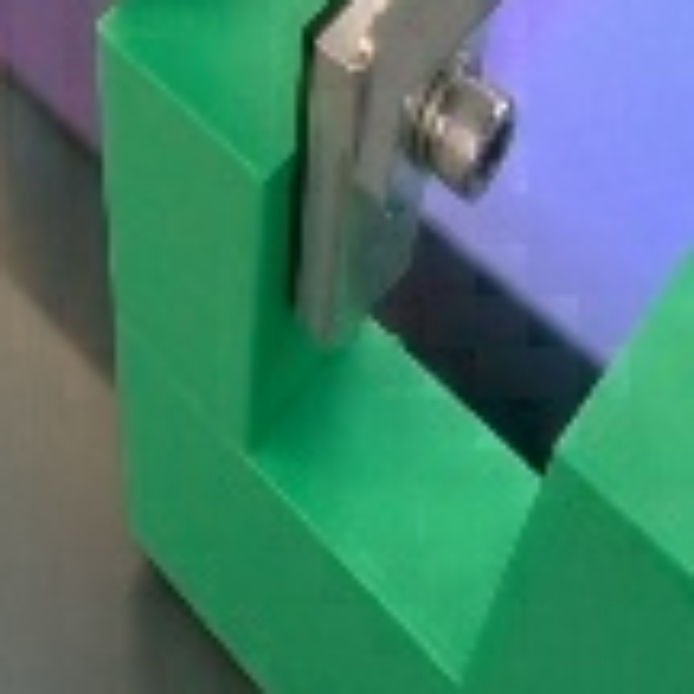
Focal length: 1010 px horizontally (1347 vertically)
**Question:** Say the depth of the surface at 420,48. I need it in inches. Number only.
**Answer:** 4.5

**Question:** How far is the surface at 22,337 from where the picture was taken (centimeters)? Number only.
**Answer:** 23.1

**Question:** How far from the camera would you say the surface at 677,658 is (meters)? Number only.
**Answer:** 0.113

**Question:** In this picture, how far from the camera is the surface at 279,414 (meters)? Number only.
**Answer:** 0.163

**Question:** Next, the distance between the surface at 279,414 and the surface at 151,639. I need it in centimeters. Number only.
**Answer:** 6.1

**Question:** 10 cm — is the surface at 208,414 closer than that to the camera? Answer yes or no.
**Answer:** No

